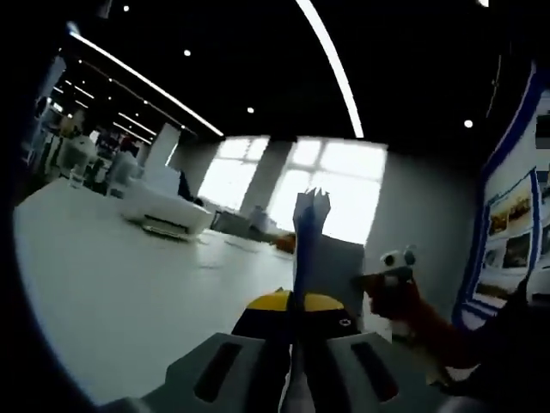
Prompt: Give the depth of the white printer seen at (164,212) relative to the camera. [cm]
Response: 61.1 cm

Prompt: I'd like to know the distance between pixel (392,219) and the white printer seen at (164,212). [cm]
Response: 248.9 cm

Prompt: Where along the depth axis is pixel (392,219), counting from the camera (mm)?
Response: 2208 mm

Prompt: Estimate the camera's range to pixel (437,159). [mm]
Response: 2061 mm

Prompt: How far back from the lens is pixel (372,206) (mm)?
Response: 2400 mm

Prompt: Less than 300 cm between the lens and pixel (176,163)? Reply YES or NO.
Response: NO

